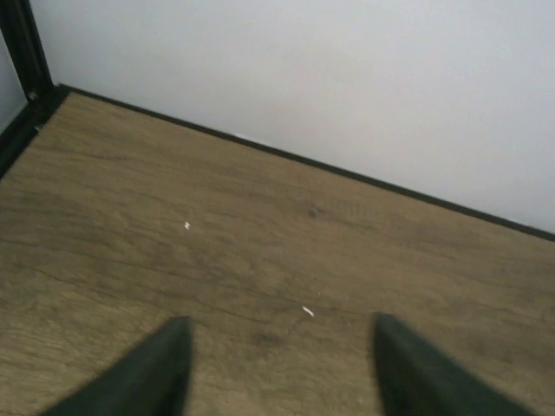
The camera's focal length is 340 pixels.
Input: Please report the distance between the lens and pixel (x=224, y=175).
A: 0.162 m B: 0.281 m C: 0.486 m
Output: C: 0.486 m
Input: What depth would a depth sensor at the camera report for pixel (x=237, y=63)?
A: 0.116 m B: 0.446 m C: 0.228 m
Output: B: 0.446 m
Input: Tell me how far into the scene pixel (x=48, y=344) sits, measured from the camera.
A: 0.483 m B: 0.744 m C: 0.314 m
Output: C: 0.314 m
Input: Depth estimate for pixel (x=273, y=186), please.
A: 0.502 m B: 1.019 m
Output: A: 0.502 m
Input: Work out how far pixel (x=331, y=203) is from the camera's viewpoint.
A: 0.519 m B: 0.197 m C: 0.320 m
Output: A: 0.519 m
Input: Compute the norm of the vector from pixel (x=273, y=186) to pixel (x=485, y=172).
A: 0.354 m B: 0.505 m
Output: A: 0.354 m
